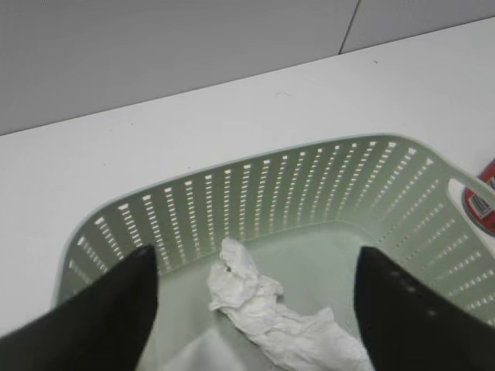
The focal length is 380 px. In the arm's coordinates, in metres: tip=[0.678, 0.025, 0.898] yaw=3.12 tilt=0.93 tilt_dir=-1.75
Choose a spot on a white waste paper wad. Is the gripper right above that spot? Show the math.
White waste paper wad: at (248, 303)
Where the gripper would land: (198, 352)
Gap right in the image ~ 0.029 m
Gap up in the image ~ 0.030 m
Image right, in the arm's axes = (cos(yaw), sin(yaw)) = (cos(3.12), sin(3.12)) = (-1.000, 0.022)
Image up, in the arm's axes = (-sin(yaw), cos(yaw)) = (-0.022, -1.000)
Move = gap right * image right + gap up * image up = 0.029 * (-1.000, 0.022) + 0.030 * (-0.022, -1.000) = (-0.030, -0.029) m
Goal = tip + move = (0.678, 0.025) + (-0.030, -0.029) = (0.648, -0.004) m
Distance to move = sqrt((-0.030)**2 + (-0.029)**2) = 0.042 m
Lined up (within 0.02 m)? 0.042 >= 0.02, so no
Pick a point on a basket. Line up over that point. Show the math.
Basket: at (305, 205)
Where the gripper would land: (198, 352)
Gap right in the image ~ 0.076 m
Gap up in the image ~ 0.110 m
Image right, in the arm's axes = (cos(yaw), sin(yaw)) = (cos(3.12), sin(3.12)) = (-1.000, 0.022)
Image up, in the arm's axes = (-sin(yaw), cos(yaw)) = (-0.022, -1.000)
Move = gap right * image right + gap up * image up = 0.076 * (-1.000, 0.022) + 0.110 * (-0.022, -1.000) = (-0.078, -0.108) m
Goal = tip + move = (0.678, 0.025) + (-0.078, -0.108) = (0.600, -0.083) m
Distance to move = sqrt((-0.078)**2 + (-0.108)**2) = 0.133 m
Lined up before moving (within 0.02 m)? 0.133 >= 0.02, so no
